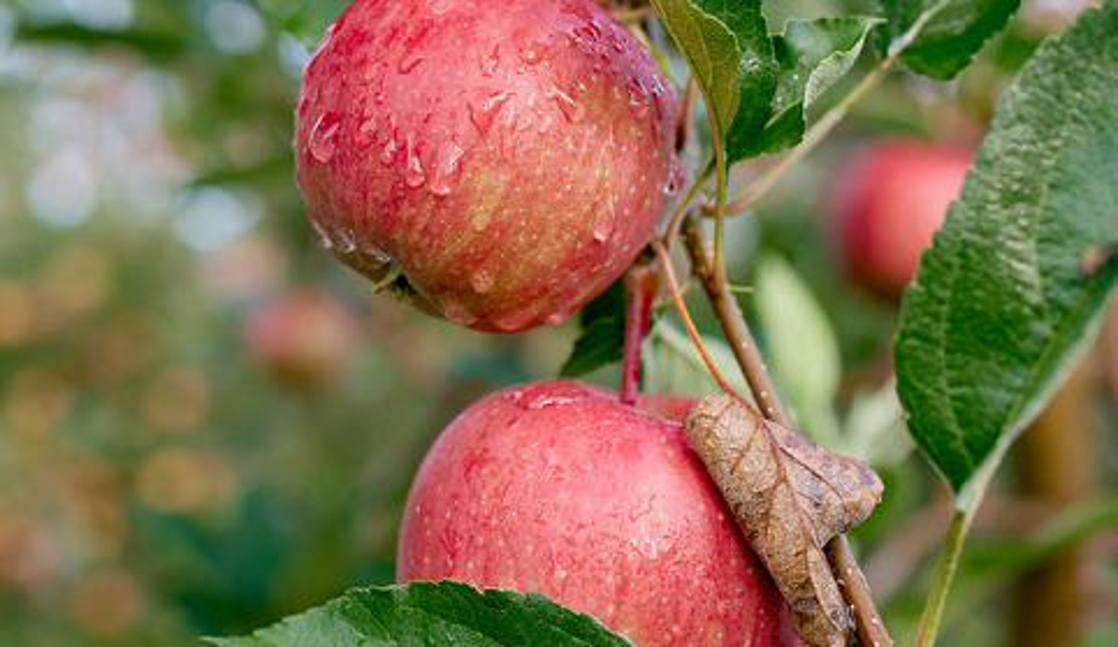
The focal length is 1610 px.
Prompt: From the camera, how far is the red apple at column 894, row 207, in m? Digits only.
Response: 0.656

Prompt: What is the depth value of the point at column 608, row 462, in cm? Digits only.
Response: 31.3

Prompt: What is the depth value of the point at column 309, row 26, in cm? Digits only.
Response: 35.2

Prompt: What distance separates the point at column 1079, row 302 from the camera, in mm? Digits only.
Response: 351

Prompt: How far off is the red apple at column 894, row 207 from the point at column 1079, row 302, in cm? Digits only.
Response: 30.9

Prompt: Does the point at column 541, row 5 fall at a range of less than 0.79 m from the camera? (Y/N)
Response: Y

